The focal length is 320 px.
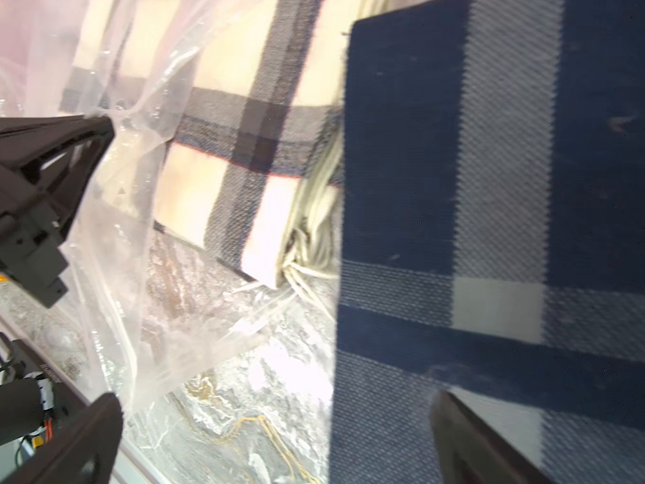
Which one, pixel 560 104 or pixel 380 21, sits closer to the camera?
pixel 560 104

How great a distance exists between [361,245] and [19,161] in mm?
181

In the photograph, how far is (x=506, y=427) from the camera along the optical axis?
0.15 m

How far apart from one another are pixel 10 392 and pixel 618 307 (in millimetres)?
532

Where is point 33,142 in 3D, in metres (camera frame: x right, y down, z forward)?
(-0.160, -0.051, 0.152)

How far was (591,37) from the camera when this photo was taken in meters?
0.13

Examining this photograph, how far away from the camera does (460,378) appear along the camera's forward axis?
0.15m

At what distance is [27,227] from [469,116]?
0.20 m

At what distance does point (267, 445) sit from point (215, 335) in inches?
3.87

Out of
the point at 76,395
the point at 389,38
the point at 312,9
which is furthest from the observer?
the point at 76,395

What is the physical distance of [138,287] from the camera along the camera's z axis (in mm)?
332

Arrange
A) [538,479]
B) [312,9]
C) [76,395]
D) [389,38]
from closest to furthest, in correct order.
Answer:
[538,479] < [389,38] < [312,9] < [76,395]

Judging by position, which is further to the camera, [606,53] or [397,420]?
[397,420]

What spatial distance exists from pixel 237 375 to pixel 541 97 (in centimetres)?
27.6

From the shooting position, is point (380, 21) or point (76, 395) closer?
point (380, 21)

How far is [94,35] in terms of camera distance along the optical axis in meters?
0.38

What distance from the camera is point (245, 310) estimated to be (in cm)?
28.8

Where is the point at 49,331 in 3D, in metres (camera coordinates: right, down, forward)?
(-0.371, 0.114, 0.383)

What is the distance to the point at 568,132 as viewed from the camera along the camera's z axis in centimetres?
13.6

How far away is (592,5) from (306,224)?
0.572ft

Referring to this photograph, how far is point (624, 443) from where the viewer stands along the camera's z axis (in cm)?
13.4

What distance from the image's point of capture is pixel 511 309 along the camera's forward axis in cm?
14.5

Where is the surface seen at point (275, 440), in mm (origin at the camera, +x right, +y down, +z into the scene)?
(-42, 156, 272)
